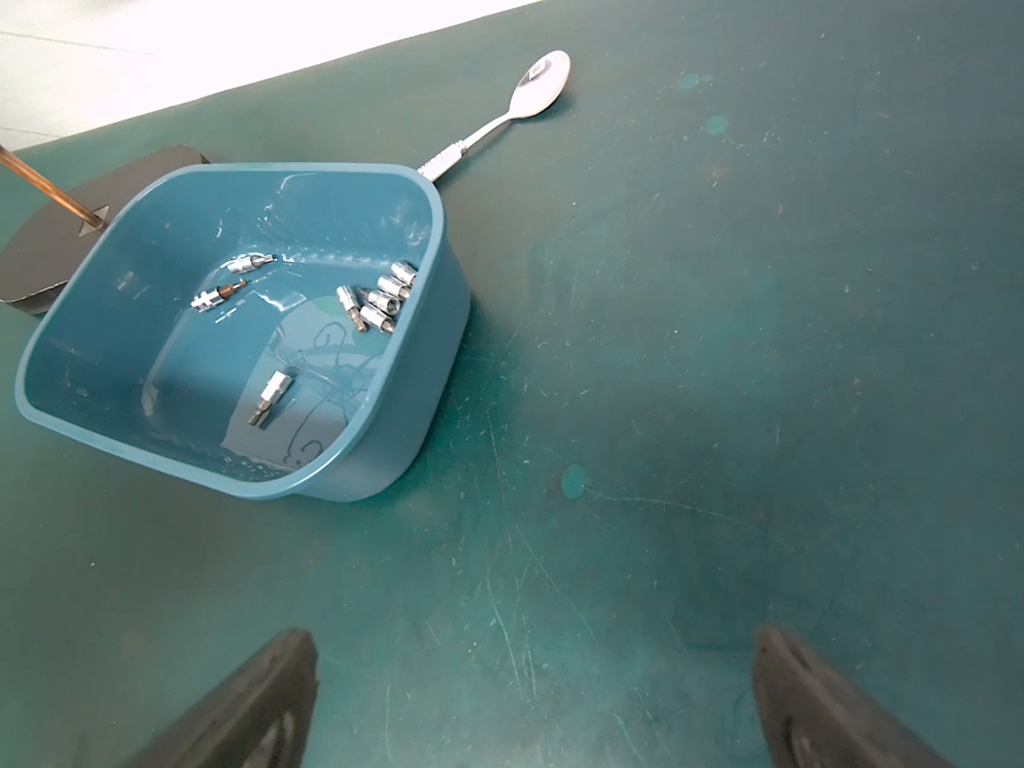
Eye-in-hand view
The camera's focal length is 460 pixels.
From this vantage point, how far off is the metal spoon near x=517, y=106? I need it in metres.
Approximately 0.331m.
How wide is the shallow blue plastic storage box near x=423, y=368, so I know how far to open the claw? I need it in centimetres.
The shallow blue plastic storage box near x=423, y=368: about 17.1cm.
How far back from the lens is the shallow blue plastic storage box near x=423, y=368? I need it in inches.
It's roughly 8.8in from the lens.
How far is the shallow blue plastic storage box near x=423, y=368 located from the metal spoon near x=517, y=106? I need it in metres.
I get 0.217m.
